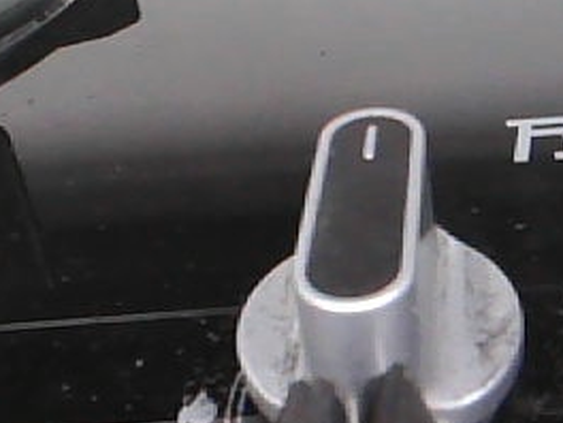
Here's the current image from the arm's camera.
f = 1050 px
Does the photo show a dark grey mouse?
no
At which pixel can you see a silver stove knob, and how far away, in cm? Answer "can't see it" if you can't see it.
(372, 231), 14.1 centimeters
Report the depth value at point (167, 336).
roughly 19.2 centimeters
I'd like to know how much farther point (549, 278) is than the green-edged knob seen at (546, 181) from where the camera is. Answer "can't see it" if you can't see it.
can't see it
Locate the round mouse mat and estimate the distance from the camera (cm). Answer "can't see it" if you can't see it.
can't see it
